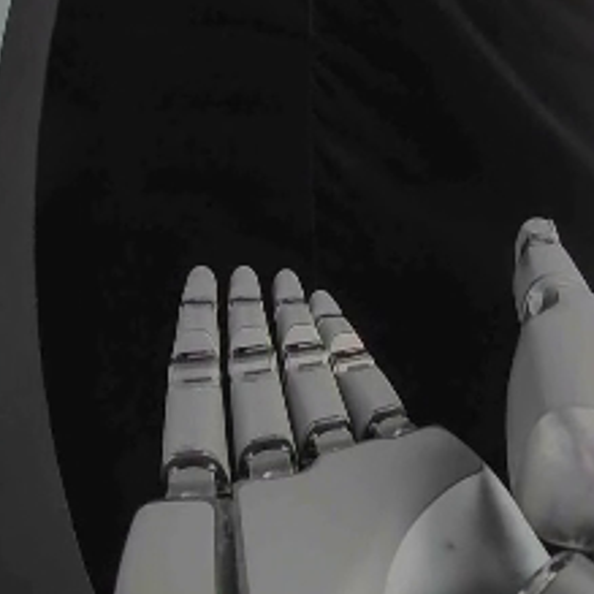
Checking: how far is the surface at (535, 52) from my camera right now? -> It's 651 mm away.
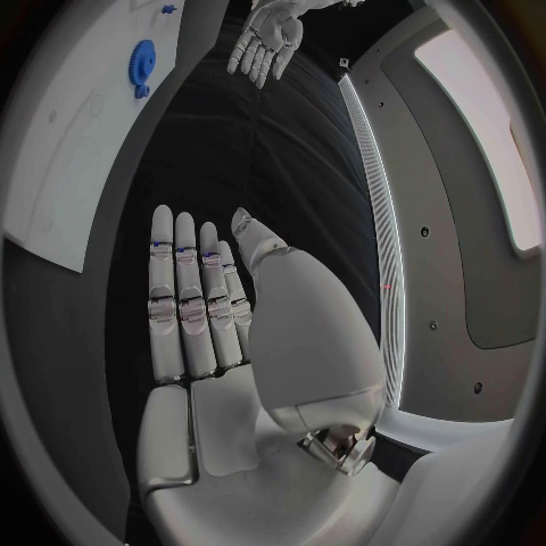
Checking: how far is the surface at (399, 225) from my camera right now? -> It's 1058 mm away.
